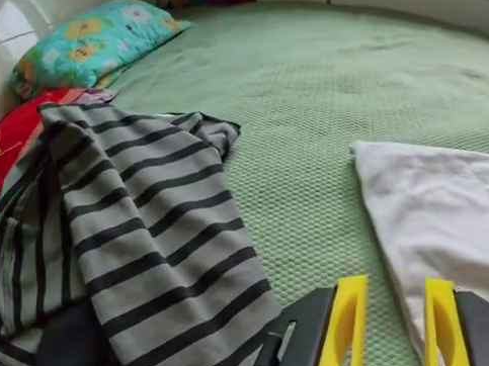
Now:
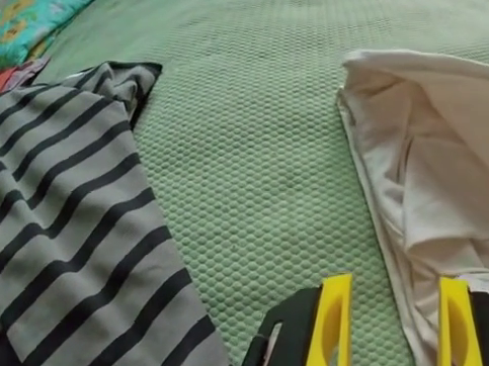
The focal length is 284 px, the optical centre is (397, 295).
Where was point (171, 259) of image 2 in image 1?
[258, 270]
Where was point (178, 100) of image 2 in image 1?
[256, 157]
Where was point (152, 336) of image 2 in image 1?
[233, 325]
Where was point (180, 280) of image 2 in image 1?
[263, 287]
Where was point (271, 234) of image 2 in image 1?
[333, 265]
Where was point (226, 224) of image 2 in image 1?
[298, 254]
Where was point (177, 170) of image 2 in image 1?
[258, 210]
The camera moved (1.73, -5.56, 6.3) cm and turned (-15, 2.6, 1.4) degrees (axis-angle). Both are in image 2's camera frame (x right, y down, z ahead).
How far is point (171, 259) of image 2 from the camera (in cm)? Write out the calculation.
Same point in image 1: (258, 270)
Lens distortion: too large to triangulate
Estimated depth ~ 16.1 cm
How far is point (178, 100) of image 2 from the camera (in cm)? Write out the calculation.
Same point in image 1: (256, 157)
Lens distortion: too large to triangulate
Estimated depth ~ 19.4 cm
